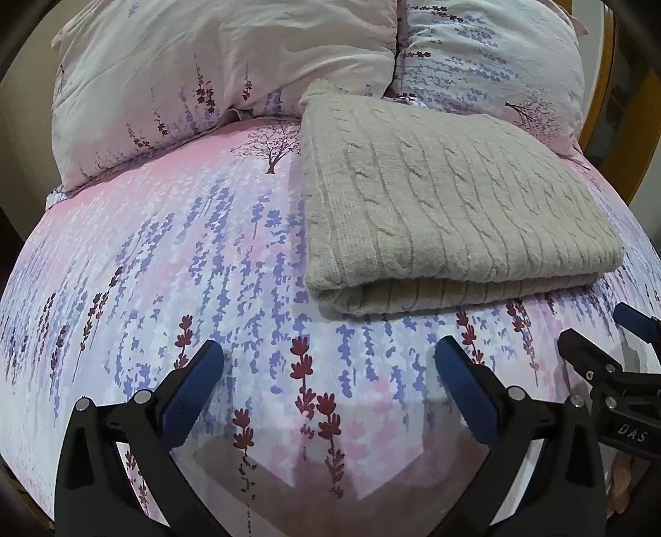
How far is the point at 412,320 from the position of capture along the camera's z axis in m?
0.120

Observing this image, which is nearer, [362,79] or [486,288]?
[486,288]

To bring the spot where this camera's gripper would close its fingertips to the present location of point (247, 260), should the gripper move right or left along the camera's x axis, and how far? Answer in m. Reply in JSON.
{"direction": "left", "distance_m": 0.046}

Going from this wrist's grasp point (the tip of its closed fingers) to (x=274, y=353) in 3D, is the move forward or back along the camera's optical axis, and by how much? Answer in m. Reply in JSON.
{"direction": "back", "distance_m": 0.024}

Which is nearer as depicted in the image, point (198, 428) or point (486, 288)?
point (198, 428)

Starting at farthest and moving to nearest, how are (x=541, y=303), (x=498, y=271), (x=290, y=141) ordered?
(x=290, y=141), (x=541, y=303), (x=498, y=271)

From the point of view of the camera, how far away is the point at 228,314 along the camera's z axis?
12.1 cm

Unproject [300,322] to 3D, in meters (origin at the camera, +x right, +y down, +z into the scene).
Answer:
(-0.013, 0.024, 0.115)

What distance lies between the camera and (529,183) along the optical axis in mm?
126

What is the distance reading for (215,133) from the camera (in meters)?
0.252

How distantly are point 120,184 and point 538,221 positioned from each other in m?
0.400

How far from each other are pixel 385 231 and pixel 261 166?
0.469ft

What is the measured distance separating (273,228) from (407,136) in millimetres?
96

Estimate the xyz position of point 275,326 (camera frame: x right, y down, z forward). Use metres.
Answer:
(-0.024, 0.026, 0.114)

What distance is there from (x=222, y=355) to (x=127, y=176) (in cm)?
28.8

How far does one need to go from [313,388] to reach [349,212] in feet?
0.246

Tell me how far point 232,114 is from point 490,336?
336 mm

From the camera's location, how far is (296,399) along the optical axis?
94mm

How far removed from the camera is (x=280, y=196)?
16.9 cm

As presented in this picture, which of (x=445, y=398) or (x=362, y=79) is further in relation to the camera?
(x=362, y=79)

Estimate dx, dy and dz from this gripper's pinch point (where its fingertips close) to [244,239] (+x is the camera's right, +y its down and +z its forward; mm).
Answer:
(-50, -53, 17)

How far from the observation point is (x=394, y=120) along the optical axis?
0.142m

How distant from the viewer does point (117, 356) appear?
0.106m

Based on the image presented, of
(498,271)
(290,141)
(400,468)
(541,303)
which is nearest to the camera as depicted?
(400,468)

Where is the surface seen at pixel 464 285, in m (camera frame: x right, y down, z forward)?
(0.067, 0.008, 0.113)

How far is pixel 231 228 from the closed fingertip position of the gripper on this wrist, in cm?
9.1

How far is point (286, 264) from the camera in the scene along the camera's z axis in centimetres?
13.4
